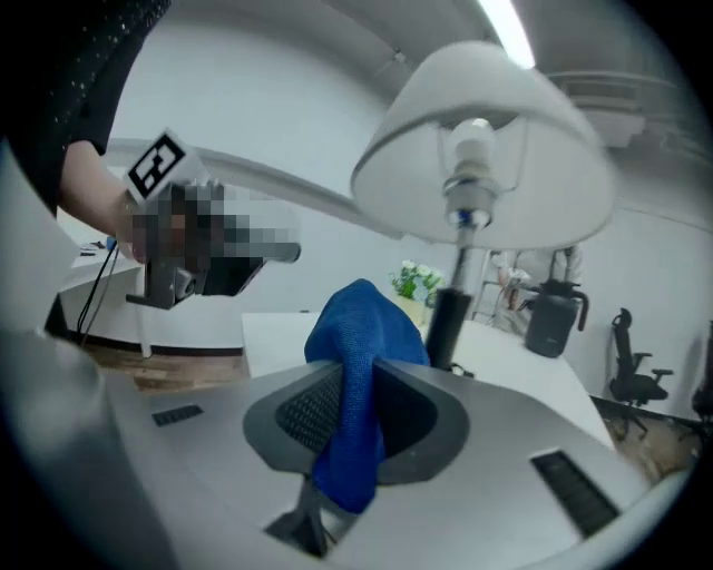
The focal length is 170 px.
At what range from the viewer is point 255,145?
0.93 m

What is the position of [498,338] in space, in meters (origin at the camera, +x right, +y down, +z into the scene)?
(0.496, 0.212, 0.486)

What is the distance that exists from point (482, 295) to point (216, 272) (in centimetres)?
239.7

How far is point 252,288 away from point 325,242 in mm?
781

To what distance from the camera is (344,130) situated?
1.29 meters

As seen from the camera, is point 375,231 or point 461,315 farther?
point 375,231

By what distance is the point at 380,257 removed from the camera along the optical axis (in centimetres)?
203.3

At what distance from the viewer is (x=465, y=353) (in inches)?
13.57

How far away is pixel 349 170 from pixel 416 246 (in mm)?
1359

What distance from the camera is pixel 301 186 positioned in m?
1.34

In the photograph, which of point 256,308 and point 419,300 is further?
point 256,308

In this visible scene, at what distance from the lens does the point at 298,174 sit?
116.8 cm

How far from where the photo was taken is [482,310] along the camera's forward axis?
1792 mm

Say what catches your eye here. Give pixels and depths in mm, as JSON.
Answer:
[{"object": "blue cloth", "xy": [353, 383], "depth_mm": 89}]

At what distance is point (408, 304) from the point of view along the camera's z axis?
0.47 metres

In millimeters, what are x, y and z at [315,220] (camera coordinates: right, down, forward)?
(-404, -544, 1488)

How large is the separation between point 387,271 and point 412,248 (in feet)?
1.69
